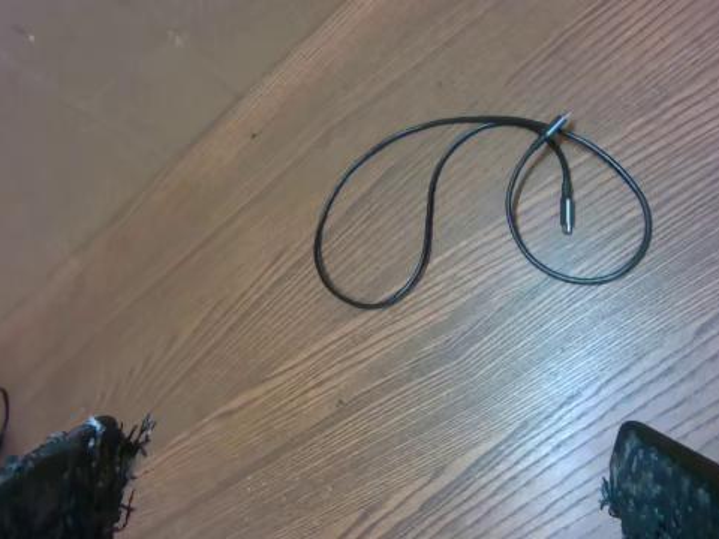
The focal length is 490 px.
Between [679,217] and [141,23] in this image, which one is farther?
[141,23]

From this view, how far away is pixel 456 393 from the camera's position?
417mm

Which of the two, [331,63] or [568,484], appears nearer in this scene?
[568,484]

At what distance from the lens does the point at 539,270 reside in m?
0.408

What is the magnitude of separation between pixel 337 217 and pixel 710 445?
0.382 meters

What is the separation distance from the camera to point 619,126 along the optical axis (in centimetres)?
40.4

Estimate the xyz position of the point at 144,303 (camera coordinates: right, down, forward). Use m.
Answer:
(-0.289, 0.046, 0.664)

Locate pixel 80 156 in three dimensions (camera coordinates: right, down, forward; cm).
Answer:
(-37.4, -15.2, 66.1)

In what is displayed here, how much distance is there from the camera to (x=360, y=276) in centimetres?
49.8

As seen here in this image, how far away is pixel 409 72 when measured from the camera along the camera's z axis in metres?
0.536

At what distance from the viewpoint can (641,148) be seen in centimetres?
39.0

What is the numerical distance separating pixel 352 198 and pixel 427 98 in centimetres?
13.3

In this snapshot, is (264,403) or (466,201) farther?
(264,403)

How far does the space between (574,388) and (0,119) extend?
686 millimetres

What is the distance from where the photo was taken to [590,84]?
0.426 m

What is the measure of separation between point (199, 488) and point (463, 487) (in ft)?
0.979

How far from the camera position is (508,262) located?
1.388ft
